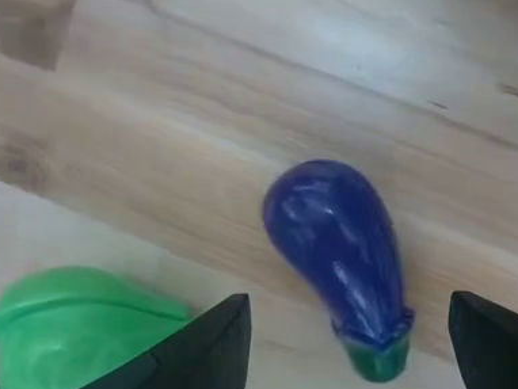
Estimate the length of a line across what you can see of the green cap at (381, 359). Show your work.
Actual span ≈ 1.7 cm
Endpoints: (352, 362), (406, 357)
Apparent span = √((406 − 352)² + (362 − 357)²) = 54 px
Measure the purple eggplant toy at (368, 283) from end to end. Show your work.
Actual span ≈ 6.4 cm
Endpoints: (292, 168), (409, 346)
Apparent span = √((409 − 292)² + (346 − 168)²) = 213 px
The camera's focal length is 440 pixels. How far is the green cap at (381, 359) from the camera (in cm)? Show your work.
Distance = focal length × actual span ÷ apparent span = 440 × 1.7 ÷ 54 = 13.9 cm
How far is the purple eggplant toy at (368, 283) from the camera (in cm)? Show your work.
Distance = focal length × actual span ÷ apparent span = 440 × 6.4 ÷ 213 = 13.2 cm
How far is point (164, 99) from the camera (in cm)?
15.4
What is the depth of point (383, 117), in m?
0.149
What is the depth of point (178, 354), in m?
0.072
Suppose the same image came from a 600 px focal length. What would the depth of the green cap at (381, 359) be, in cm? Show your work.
Distance = focal length × actual span ÷ apparent span = 600 × 1.7 ÷ 54 = 18.9 cm
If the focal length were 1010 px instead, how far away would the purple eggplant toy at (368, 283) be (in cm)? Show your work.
Distance = focal length × actual span ÷ apparent span = 1010 × 6.4 ÷ 213 = 30.3 cm
